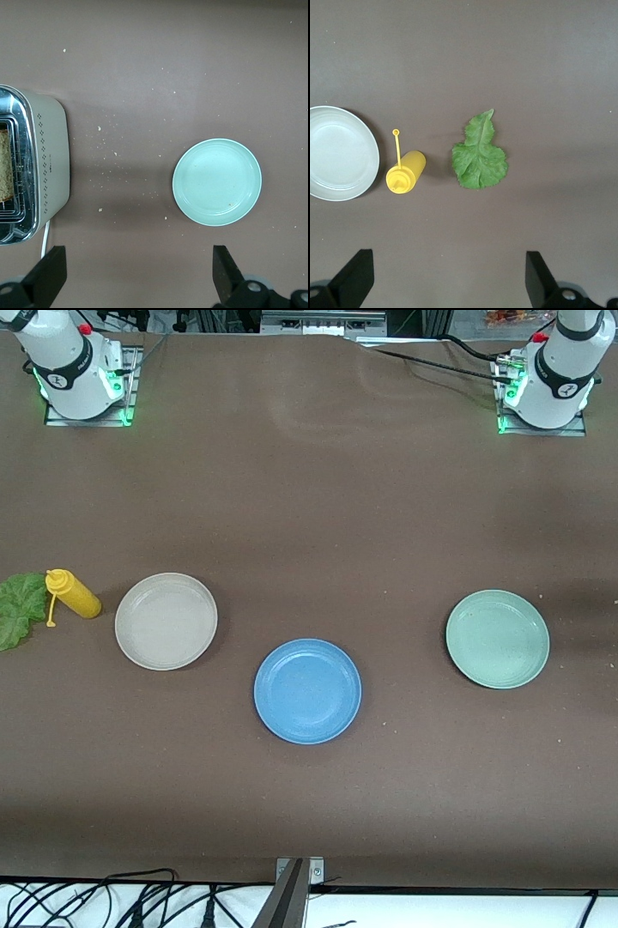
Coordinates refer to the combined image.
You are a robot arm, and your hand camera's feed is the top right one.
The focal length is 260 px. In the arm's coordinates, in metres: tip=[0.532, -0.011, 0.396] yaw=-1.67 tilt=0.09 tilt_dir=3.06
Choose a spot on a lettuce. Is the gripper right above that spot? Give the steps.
Lettuce: pixel (480, 157)
Spot straight below the gripper: (461, 154)
Gap right in the image ≈ 0.039 m
Gap up in the image ≈ -0.005 m
Image right, in the arm's axes = (cos(yaw), sin(yaw)) = (cos(-1.67), sin(-1.67)) = (-0.099, -0.995)
Image up, in the arm's axes = (-sin(yaw), cos(yaw)) = (0.995, -0.099)
Move = gap right × image right + gap up × image up = 0.039 × (-0.099, -0.995) + (-0.005) × (0.995, -0.099) = (-0.009, -0.038) m
Target = tip + move = (0.532, -0.011) + (-0.009, -0.038) = (0.523, -0.049) m
Length of the move = √((-0.009)² + (-0.038)²) = 0.039 m
Lined up (within 0.02 m)? 0.039 ≥ 0.02, so no
